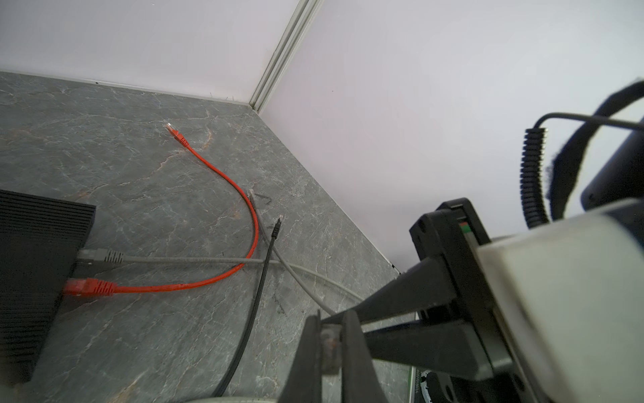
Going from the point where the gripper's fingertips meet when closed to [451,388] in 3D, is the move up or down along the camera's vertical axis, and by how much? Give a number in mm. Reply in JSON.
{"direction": "down", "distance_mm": 51}

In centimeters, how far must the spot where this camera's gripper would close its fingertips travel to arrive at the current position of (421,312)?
5.5

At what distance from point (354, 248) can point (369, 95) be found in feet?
1.266

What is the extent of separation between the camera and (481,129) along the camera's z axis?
0.544 m

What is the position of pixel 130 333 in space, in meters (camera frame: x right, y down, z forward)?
(-0.186, 0.120, 0.215)

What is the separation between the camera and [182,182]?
14.16 inches

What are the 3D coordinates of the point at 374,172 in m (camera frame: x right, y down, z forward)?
(0.142, -0.070, 0.667)

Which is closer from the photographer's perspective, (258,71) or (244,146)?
(244,146)

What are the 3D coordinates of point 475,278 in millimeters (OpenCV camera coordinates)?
(71, 35, 107)

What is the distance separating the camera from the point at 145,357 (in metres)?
0.211

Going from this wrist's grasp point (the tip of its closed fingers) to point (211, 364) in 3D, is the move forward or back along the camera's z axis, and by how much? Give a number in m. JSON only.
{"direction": "forward", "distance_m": 0.145}

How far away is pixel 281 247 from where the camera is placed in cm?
40.6

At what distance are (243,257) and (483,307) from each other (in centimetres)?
31.6

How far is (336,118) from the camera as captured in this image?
673 millimetres

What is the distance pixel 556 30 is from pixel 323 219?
601mm

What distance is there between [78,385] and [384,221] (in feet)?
2.091

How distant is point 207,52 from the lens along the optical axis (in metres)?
0.516

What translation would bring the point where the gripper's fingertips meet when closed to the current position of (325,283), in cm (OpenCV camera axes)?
(0.1, 9.7, 32.6)

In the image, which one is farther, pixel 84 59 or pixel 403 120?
pixel 403 120

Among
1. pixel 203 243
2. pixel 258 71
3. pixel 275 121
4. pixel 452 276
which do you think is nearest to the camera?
pixel 452 276

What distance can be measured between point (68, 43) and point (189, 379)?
1.551ft

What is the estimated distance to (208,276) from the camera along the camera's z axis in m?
0.294

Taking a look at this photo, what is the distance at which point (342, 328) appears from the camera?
84mm

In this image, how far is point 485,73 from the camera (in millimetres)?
517

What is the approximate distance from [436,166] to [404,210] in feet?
0.460

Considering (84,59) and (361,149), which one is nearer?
(84,59)

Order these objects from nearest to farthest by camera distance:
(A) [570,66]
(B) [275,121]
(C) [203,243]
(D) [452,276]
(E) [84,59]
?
(D) [452,276], (C) [203,243], (E) [84,59], (A) [570,66], (B) [275,121]
